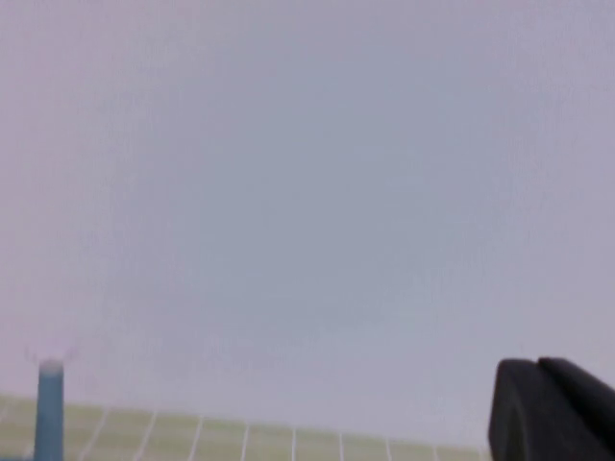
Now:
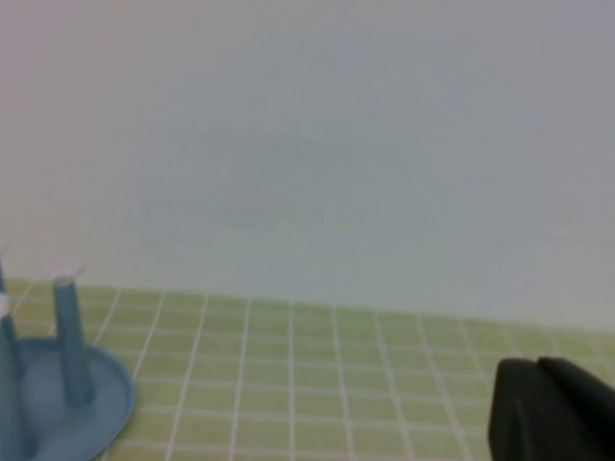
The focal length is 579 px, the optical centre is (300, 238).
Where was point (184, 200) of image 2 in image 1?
[184, 309]
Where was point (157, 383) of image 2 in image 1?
out of view
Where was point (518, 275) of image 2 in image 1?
hidden
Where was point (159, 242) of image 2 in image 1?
[154, 357]
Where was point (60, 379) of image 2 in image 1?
out of view
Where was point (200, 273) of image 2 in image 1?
[196, 392]
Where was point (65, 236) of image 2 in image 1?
[56, 350]
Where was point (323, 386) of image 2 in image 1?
out of view
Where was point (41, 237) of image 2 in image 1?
[31, 351]
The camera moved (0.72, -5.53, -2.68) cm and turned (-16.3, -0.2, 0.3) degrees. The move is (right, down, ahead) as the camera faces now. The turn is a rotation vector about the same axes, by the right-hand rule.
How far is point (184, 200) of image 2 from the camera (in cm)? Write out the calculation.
Same point in image 1: (184, 309)
Lens distortion: small
Corrected for the turn = (184, 309) rotated by (16.3, 0.2, -0.3) degrees = (185, 144)
Shift in y = 144 - 200 = -56 px
Pixels from centre = 144 - 238 = -94 px
Depth = (focal length * move down - pixels from centre * move ahead) / shift = (579 * (-5.53) - (-94) * (-2.68)) / (-56) = (-3201.87 - 251.92) / (-56) = -3453.79 / (-56) = 61.7 cm
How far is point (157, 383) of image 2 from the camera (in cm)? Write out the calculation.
Same point in image 1: out of view, so can't triangulate
Depth ~ 53.1 cm
